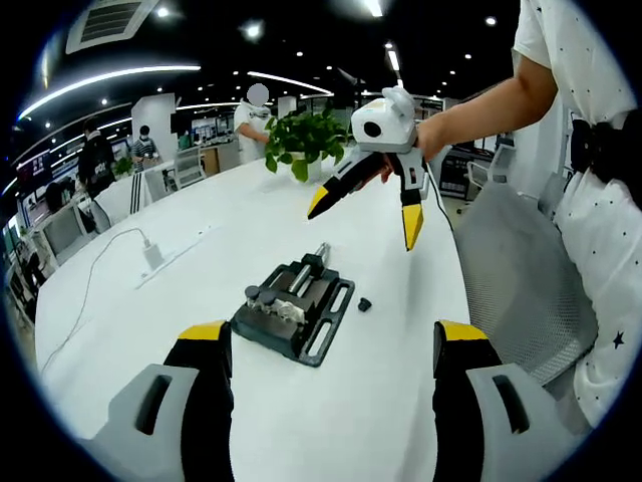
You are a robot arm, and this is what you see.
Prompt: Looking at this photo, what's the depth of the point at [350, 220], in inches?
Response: ~20.9 inches

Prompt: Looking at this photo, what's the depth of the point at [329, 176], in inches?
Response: ~35.5 inches

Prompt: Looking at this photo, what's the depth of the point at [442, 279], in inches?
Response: ~12.8 inches

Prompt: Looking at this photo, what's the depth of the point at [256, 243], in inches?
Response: ~17.5 inches

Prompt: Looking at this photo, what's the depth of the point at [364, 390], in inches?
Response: ~7.0 inches

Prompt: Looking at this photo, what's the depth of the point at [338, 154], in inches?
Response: ~31.7 inches

